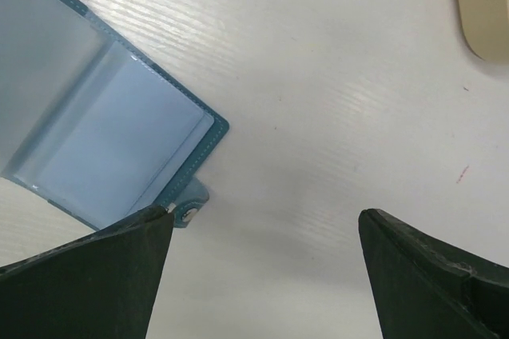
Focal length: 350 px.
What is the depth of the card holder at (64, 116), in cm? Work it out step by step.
Actual span ≈ 10.7 cm
Edges: (21, 184), (97, 18)
Span in pixels = √((97 - 21)² + (184 - 18)²) = 183 px
Distance from the camera = focal length · actual span / span in pixels = 350 · 10.7 / 183 = 20.5 cm
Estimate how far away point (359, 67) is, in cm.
23.4
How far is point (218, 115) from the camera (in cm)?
21.9
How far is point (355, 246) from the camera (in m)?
0.27
